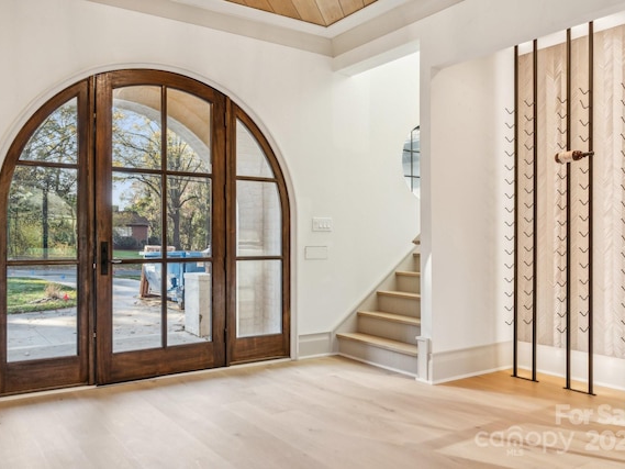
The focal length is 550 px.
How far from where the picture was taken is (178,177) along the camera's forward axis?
4.17 meters

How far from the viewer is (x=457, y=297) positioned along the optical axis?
4.19 metres

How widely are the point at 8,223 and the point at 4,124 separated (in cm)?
64

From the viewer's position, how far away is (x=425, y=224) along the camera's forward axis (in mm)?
4055

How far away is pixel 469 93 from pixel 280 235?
1.92 metres

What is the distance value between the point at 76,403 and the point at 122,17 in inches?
105

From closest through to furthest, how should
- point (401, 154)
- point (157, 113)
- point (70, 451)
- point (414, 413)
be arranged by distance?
point (70, 451), point (414, 413), point (157, 113), point (401, 154)

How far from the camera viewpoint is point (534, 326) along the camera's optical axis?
402cm

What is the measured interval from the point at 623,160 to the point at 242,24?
10.1ft

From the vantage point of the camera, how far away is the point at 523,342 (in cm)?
450

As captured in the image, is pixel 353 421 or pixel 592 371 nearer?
pixel 353 421

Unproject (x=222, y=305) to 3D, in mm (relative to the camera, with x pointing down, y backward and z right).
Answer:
(570, -4374, -719)

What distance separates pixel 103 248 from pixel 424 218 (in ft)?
7.64

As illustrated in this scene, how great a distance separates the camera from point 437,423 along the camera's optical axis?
10.3ft

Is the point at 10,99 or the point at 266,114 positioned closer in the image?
the point at 10,99

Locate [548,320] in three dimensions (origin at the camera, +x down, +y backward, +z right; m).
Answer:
(0.68, -4.30, 1.86)

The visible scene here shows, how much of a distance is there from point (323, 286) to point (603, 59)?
281 cm

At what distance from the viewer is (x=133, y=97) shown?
4004 millimetres

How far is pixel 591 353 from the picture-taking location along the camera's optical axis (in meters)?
3.68

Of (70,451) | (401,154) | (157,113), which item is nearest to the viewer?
(70,451)

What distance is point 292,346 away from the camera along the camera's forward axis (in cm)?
472

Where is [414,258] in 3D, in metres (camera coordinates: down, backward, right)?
(0.24, -5.48, 1.03)

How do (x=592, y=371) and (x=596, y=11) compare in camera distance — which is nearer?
(x=596, y=11)
